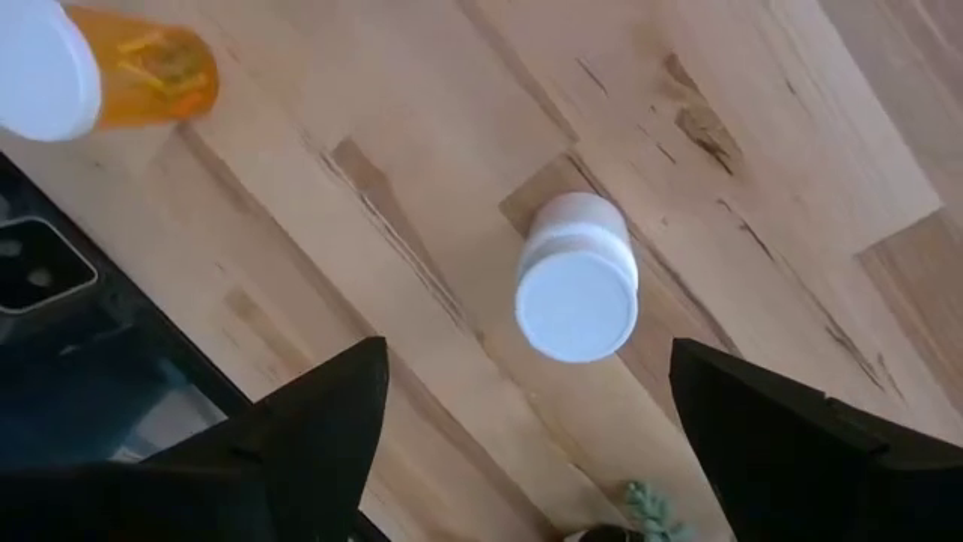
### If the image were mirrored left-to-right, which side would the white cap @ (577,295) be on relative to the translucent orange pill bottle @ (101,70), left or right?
left

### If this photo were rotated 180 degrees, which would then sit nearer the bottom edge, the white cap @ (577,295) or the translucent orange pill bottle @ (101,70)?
the translucent orange pill bottle

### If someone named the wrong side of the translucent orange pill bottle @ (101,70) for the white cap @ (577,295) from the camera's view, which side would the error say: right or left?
left

